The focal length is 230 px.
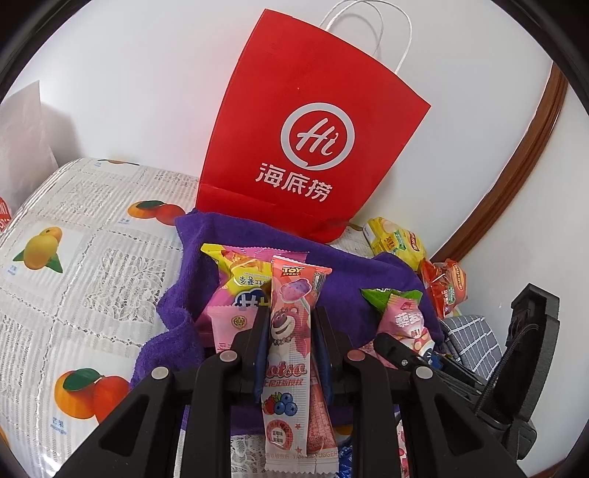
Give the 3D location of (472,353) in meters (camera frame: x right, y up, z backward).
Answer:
(0.340, -0.183, -0.291)

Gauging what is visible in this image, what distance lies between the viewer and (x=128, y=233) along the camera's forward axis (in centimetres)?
21.4

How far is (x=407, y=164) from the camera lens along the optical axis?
0.388 meters

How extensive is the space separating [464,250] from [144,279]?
78.1 centimetres

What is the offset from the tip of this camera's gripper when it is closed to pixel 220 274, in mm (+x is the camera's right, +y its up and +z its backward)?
(-63, 18, -67)

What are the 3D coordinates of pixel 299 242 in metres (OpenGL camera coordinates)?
(0.011, 0.016, -0.283)

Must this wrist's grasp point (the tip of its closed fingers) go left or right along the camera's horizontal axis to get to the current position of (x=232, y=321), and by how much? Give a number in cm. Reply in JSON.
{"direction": "left", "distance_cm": 4.2}

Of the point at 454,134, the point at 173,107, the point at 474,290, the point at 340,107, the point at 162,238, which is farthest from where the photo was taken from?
the point at 474,290

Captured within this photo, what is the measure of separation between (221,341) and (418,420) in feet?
0.436

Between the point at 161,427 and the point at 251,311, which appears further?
the point at 251,311

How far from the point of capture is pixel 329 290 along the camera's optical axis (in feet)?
0.940

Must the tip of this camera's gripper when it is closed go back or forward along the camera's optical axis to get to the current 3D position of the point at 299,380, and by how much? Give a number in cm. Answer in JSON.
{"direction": "back", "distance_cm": 4.4}

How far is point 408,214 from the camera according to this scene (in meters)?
0.492

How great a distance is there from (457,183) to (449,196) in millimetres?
44

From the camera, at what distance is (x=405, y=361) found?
14.7 cm

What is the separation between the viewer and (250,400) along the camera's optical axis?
0.215 feet

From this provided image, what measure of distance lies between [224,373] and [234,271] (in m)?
0.106

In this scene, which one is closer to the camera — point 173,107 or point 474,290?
point 173,107

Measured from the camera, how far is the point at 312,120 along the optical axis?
0.689 feet

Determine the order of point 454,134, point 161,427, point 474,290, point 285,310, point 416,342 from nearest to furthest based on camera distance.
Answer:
1. point 161,427
2. point 285,310
3. point 416,342
4. point 454,134
5. point 474,290

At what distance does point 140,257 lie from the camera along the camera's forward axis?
0.203 m

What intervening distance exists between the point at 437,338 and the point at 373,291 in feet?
0.395

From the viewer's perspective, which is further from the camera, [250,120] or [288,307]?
[250,120]

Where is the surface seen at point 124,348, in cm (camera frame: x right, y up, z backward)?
(-13.6, -7.6, -13.6)

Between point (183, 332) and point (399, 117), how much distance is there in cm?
30.4

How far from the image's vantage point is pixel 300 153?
239 mm

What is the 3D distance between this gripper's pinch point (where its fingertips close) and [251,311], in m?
0.046
